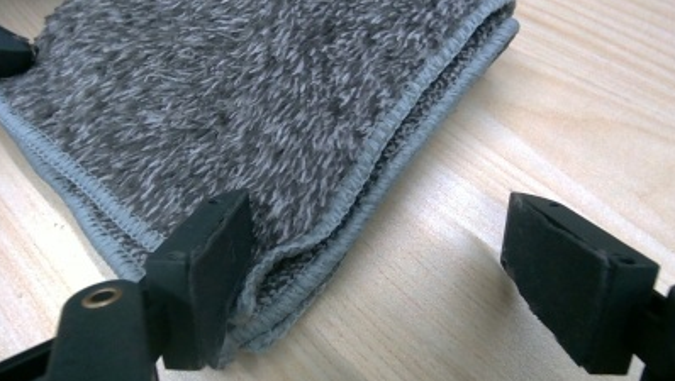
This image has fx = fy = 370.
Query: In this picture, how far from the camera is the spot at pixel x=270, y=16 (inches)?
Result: 5.1
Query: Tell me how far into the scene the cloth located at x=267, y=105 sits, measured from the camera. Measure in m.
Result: 0.117
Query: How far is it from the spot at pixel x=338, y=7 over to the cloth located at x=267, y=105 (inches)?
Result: 1.7
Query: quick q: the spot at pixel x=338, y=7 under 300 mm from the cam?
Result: Yes
